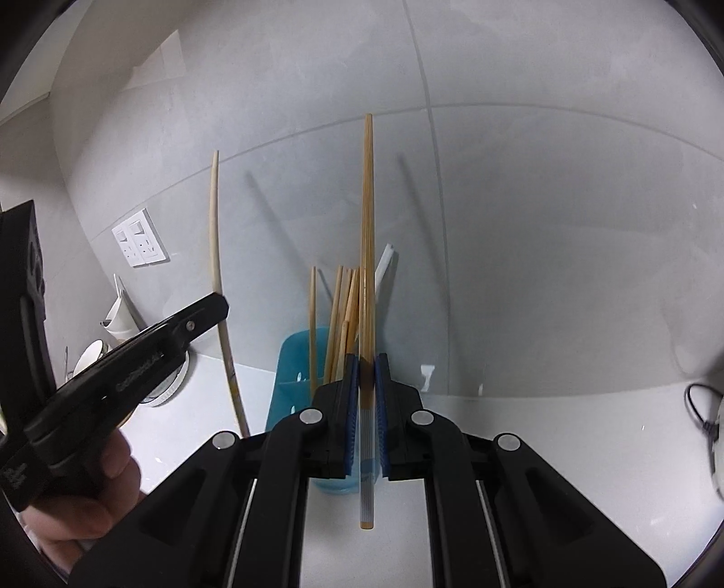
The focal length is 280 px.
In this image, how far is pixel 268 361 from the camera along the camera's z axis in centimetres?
42.3

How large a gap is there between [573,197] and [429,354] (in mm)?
218

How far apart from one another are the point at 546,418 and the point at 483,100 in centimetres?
35.7

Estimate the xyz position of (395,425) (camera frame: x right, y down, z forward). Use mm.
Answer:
(8, 39, 78)

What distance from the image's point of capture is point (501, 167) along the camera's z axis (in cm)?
16.1

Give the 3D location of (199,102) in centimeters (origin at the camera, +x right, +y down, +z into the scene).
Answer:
(-15.7, -17.9, 17.5)

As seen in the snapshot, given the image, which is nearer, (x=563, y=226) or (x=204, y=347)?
(x=563, y=226)

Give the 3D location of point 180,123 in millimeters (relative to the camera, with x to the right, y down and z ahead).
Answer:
(-190, -174, 192)

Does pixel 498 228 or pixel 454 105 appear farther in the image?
pixel 498 228

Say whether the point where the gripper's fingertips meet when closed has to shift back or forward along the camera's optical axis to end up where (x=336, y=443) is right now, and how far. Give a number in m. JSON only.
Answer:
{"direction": "back", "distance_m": 0.058}

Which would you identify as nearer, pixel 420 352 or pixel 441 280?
pixel 441 280

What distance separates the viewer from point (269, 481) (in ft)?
0.169

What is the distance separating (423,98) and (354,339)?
0.659 ft

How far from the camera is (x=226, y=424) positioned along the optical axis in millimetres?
372

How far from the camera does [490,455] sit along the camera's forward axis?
0.212 ft

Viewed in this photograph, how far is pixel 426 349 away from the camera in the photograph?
29.6 centimetres

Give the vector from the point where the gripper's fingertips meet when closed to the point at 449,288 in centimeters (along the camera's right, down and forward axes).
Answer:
(6.9, -4.3, 10.8)

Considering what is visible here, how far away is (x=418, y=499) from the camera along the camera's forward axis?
251 mm

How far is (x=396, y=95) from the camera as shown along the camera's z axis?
0.149 meters

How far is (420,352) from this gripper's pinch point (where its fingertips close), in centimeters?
18.4

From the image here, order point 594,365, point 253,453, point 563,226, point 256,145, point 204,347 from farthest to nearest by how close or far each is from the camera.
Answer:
point 204,347, point 594,365, point 256,145, point 563,226, point 253,453

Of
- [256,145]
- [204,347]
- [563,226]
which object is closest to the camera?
[563,226]

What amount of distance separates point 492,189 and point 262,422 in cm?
41.5

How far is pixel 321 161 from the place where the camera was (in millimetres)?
195

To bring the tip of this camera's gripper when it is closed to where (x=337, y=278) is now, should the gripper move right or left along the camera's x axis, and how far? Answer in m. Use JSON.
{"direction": "left", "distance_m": 0.029}

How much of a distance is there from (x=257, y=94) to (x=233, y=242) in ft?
0.527

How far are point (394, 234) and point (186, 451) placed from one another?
18.00 inches
